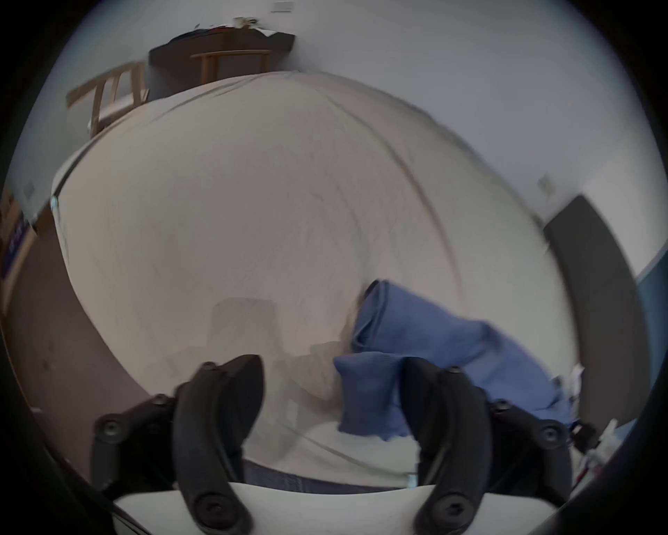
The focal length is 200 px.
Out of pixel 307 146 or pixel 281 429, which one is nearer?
pixel 281 429

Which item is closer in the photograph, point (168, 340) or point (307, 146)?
point (168, 340)

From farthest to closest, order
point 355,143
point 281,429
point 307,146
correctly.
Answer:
point 355,143
point 307,146
point 281,429

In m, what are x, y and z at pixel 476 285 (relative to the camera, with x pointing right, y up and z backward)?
(0.211, -0.026, -0.244)

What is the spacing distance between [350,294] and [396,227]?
11.6 centimetres

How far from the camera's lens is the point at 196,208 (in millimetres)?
167

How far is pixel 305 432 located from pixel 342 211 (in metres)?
0.217

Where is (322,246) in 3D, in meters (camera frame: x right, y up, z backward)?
(-0.012, 0.021, -0.190)

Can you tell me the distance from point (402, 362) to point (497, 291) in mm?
288

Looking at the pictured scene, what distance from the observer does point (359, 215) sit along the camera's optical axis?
226mm

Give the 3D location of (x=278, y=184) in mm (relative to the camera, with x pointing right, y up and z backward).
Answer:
(-65, 99, -213)

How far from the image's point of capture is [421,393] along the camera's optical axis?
2.85 inches

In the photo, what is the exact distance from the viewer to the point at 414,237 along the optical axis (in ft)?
0.787

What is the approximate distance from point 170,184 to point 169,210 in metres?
0.047

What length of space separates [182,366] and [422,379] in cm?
15.6

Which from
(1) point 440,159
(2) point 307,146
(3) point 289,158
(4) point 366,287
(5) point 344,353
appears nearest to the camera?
(5) point 344,353

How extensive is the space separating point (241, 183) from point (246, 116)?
21.9 cm

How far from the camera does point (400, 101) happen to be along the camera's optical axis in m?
0.836

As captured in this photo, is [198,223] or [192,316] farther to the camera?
[198,223]

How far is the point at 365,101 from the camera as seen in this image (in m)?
0.560

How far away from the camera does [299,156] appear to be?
250 mm

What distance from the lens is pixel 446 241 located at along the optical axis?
0.262m

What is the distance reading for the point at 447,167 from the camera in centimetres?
44.2
